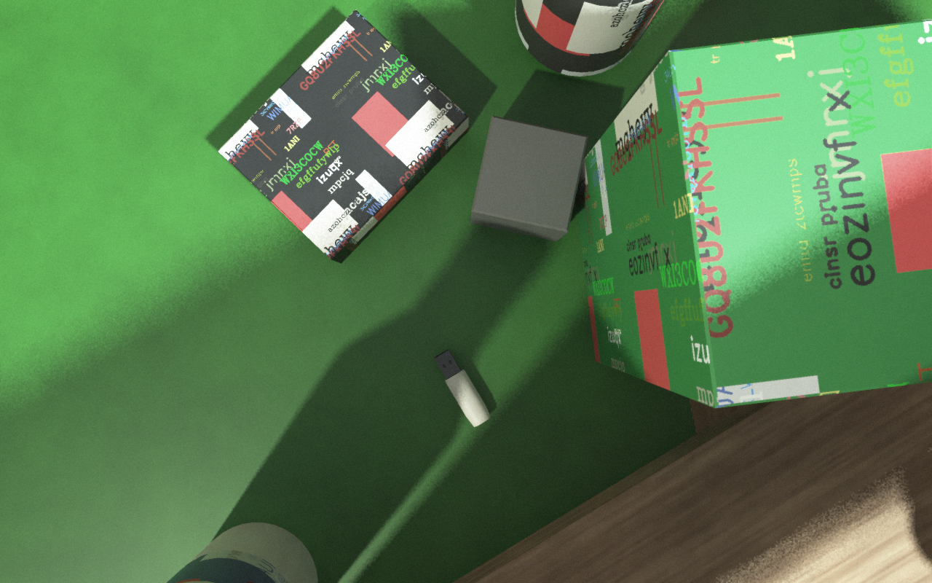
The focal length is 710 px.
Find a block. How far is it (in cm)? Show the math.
Pixel: (528, 178)
Edge pixels: (480, 169), (576, 189)
Span in pixels = sqrt((576 - 480)^2 + (189 - 169)^2) = 98 px
True span ≈ 4.2 cm
Distance = focal length * true span / span in pixels = 710 * 4.2 / 98 = 30.4 cm
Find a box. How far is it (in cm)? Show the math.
Pixel: (767, 218)
Edge pixels: (745, 41), (788, 398)
Span in pixels = sqrt((788 - 745)^2 + (398 - 41)^2) = 360 px
True span ≈ 9.2 cm
Distance = focal length * true span / span in pixels = 710 * 9.2 / 360 = 18.1 cm
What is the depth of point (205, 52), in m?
0.350
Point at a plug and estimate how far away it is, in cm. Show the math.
Pixel: (462, 389)
Edge pixels: (441, 353), (482, 422)
Span in pixels = sqrt((482 - 441)^2 + (422 - 353)^2) = 80 px
True span ≈ 3.8 cm
Distance = focal length * true span / span in pixels = 710 * 3.8 / 80 = 33.7 cm
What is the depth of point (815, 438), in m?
0.327
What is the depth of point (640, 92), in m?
0.212
